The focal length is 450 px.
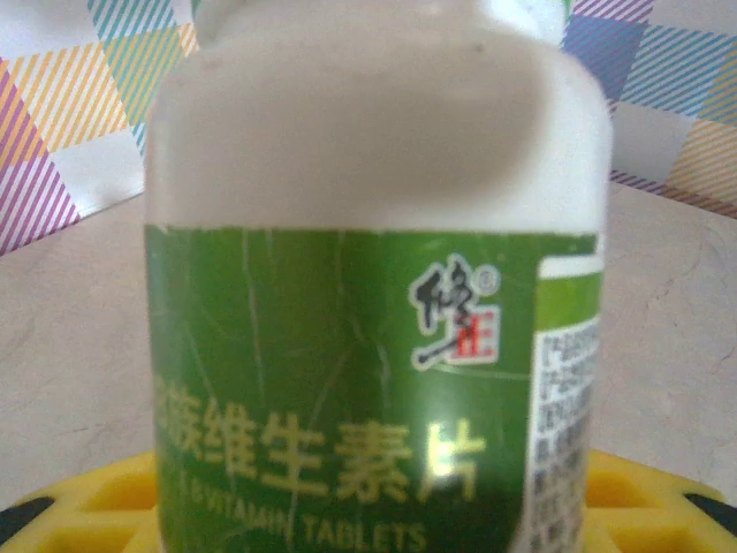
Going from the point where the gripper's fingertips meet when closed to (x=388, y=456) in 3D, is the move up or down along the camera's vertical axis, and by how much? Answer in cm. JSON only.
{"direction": "up", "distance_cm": 1.7}

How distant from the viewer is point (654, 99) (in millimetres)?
552

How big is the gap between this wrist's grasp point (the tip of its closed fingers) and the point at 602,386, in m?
0.30

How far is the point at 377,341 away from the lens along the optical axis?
4.6cm

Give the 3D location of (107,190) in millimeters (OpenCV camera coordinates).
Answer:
(-292, -100, 515)

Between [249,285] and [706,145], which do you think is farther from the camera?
[706,145]

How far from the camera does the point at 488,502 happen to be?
4.8 cm

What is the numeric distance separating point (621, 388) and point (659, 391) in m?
0.03

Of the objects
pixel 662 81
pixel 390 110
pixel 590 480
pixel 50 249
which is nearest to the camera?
pixel 390 110

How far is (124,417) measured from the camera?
316mm

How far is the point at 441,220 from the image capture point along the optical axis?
0.05 m

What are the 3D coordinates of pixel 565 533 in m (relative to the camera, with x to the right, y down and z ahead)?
(0.025, 0.031, 0.055)

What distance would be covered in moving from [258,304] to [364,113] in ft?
0.07

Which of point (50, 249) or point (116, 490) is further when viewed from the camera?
point (50, 249)

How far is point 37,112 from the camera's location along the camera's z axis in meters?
0.43

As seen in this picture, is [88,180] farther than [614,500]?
Yes

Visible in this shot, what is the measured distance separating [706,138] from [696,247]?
16.6 centimetres

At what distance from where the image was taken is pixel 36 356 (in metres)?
0.36

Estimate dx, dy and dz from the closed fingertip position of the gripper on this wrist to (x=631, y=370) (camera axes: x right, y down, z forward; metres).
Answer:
(0.207, 0.036, 0.253)

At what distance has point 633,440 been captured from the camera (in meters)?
0.30

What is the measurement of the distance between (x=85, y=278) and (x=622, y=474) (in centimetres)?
47.1

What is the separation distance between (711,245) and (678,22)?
25.6cm

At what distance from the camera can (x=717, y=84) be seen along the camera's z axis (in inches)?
19.95

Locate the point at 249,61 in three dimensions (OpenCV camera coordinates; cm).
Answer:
(-1.2, -2.3, 4.9)

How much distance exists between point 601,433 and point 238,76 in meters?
0.34

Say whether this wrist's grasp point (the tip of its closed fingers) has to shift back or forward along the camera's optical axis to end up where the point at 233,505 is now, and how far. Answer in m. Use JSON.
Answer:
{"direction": "back", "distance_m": 0.043}

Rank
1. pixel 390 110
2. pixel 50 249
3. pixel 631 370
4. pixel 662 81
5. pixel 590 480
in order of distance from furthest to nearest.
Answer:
pixel 662 81 > pixel 50 249 > pixel 631 370 > pixel 590 480 > pixel 390 110
